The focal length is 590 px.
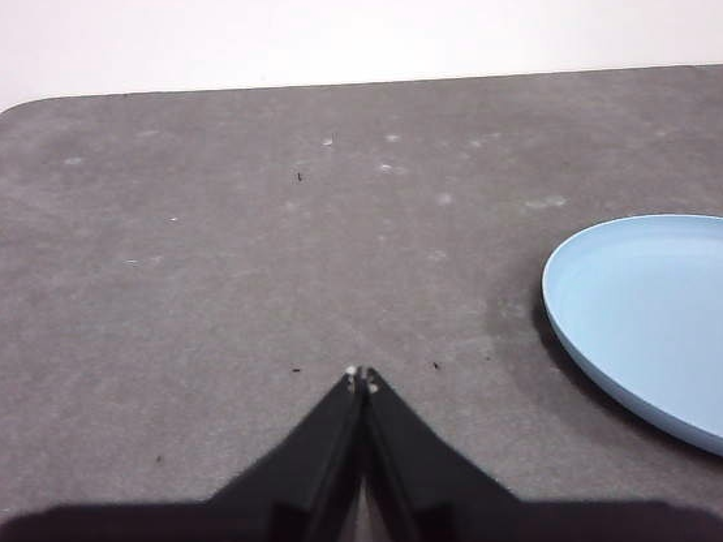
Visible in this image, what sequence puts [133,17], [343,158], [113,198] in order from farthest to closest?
[133,17] → [343,158] → [113,198]

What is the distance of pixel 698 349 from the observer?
30.6 cm

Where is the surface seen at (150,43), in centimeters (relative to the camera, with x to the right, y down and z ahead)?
(-24.9, -26.8, 70.0)

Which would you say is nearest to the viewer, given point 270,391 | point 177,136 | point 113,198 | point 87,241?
point 270,391

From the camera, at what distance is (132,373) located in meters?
0.305

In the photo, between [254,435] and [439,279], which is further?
[439,279]

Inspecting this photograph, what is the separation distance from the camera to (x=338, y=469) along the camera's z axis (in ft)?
0.300

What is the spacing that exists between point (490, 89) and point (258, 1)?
0.952ft

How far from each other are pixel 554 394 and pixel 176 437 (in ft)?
0.585

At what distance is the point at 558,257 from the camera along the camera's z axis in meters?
0.341

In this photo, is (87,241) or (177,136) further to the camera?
(177,136)

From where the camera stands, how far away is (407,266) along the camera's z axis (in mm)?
385

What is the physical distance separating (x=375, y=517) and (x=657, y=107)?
2.150 ft

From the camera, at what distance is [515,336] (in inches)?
12.73

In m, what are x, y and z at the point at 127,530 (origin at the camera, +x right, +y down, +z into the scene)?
(-0.021, 0.024, 0.054)

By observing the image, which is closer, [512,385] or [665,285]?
[512,385]

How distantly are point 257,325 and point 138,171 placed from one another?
0.865 ft

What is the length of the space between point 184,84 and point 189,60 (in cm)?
3.0

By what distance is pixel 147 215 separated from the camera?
45.4cm

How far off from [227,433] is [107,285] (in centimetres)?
15.7

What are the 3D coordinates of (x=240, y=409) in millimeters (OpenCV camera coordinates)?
(-58, 66, 282)

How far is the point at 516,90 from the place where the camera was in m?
0.700

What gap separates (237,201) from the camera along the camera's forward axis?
47.1 centimetres
